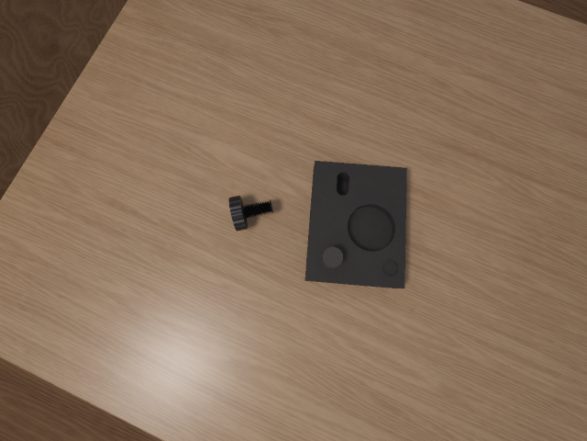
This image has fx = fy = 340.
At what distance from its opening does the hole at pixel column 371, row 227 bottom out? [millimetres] 13 mm.
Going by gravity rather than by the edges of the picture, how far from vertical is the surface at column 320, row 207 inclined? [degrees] 90°.
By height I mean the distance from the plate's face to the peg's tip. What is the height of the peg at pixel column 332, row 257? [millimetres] 16 mm.
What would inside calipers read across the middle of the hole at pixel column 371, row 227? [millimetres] 52 mm.
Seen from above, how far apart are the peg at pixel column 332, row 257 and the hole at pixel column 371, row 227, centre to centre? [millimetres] 55 mm.
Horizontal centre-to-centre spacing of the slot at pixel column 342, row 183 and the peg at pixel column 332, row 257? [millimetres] 84 mm.
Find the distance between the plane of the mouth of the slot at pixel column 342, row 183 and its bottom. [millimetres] 24 mm.
